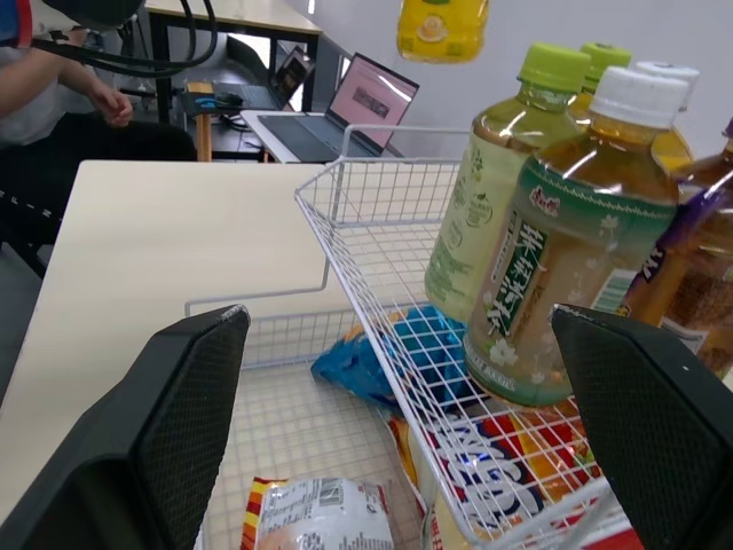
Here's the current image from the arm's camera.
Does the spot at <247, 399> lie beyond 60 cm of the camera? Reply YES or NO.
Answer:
NO.
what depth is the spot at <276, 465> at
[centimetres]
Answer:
Roughly 32.6 cm.
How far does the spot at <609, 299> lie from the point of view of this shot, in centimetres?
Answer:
Roughly 18.7 cm.
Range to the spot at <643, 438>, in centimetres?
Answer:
Roughly 7.1 cm.
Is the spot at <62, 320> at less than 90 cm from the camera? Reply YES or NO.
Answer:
YES.
